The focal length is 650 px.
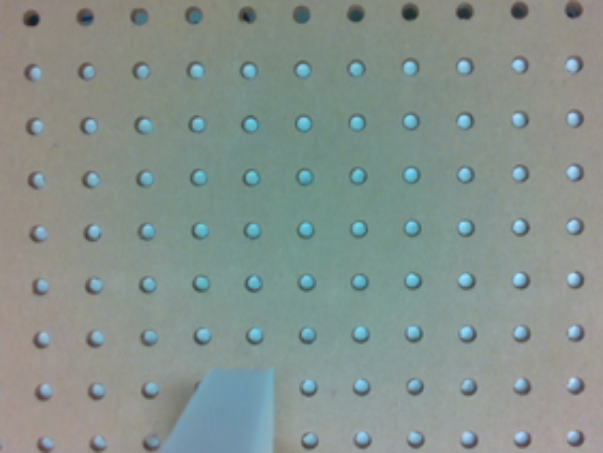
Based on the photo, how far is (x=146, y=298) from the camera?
0.31 metres

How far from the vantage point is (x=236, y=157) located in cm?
31.0

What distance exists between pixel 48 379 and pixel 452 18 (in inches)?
10.07

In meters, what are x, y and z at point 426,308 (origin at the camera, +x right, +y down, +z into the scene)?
(0.060, 0.039, 0.313)

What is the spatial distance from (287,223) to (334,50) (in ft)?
0.28

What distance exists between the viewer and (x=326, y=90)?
30.8 centimetres

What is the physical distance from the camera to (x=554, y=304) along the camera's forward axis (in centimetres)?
31.2

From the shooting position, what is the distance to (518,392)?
1.033 feet

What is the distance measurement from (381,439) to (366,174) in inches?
4.99

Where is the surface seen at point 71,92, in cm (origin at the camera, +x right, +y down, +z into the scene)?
(-10.8, -6.3, 31.0)

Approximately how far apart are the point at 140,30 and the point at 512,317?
221mm

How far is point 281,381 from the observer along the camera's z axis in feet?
1.03

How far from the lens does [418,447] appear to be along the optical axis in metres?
0.32

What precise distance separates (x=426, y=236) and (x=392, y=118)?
0.06m

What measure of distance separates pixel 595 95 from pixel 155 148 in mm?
208

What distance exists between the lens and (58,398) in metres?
0.32

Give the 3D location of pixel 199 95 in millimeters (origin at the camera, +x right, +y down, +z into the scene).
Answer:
(-48, -62, 309)

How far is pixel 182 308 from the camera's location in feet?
1.03
